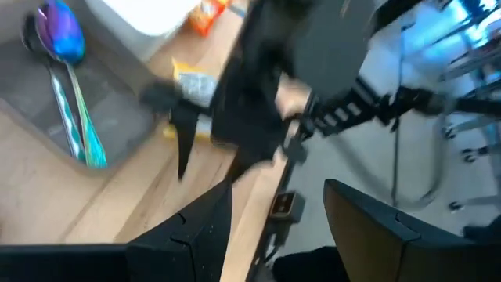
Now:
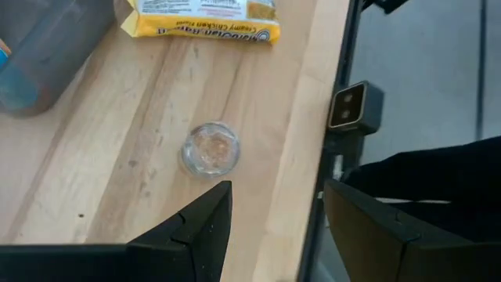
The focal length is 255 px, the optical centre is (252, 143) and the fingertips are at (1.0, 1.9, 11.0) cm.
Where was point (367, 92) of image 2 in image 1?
[295, 199]
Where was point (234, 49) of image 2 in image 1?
[220, 153]
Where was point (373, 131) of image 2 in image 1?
[295, 222]
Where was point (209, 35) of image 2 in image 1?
[208, 143]
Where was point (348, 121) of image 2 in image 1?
[282, 213]
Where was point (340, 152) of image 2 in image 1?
[274, 233]
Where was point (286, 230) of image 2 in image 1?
out of view
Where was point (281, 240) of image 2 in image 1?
out of view
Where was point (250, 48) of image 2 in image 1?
[230, 154]
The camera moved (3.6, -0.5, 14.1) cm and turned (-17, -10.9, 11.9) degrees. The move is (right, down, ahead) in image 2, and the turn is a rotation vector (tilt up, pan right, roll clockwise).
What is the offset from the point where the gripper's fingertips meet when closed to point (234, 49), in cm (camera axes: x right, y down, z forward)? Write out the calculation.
Same point in image 1: (220, 153)
Lens distortion: small
Without the rotation = (220, 153) rotated by (17, 10.9, -11.9) degrees = (263, 78)
Shift in x = 263 - 234 = 29 px
Pixels from centre = 263 - 252 = 11 px
Depth = (focal length * move right - pixels from centre * move ahead) / shift = (255 * 3.6 - 11 * 14.1) / 29 = (918 - 155.1) / 29 = 762.9 / 29 = 26.3 cm
Right of the camera = (x - centre x) * depth / focal length = (234 - 252) * 26.3 / 255 = -1.9 cm
Down from the camera = (y - centre y) * depth / focal length = (49 - 143) * 26.3 / 255 = -9.7 cm
From the fingertips = (right, down, depth) - fingertips = (-1.9, -9.7, 26.3) - (1.0, 1.9, 11.0) = (-2.9, -11.6, 15.3) cm
Would closing now pinch that exact spot? no
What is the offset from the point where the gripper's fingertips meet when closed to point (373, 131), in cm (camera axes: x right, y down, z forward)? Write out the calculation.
Same point in image 1: (295, 222)
Lens distortion: small
Without the rotation = (295, 222) rotated by (17, 10.9, -11.9) degrees = (352, 131)
Shift in x = 352 - 373 = -21 px
Pixels from centre = 352 - 252 = 100 px
Depth = (focal length * move right - pixels from centre * move ahead) / shift = (255 * 3.6 - 100 * 14.1) / (-21) = (918 - 1410) / (-21) = -492 / (-21) = 23.4 cm
Right of the camera = (x - centre x) * depth / focal length = (373 - 252) * 23.4 / 255 = 11.1 cm
Down from the camera = (y - centre y) * depth / focal length = (131 - 143) * 23.4 / 255 = -1.1 cm
From the fingertips = (right, down, depth) - fingertips = (11.1, -1.1, 23.4) - (1.0, 1.9, 11.0) = (10.1, -3.0, 12.4) cm
Would closing now pinch that exact spot? no
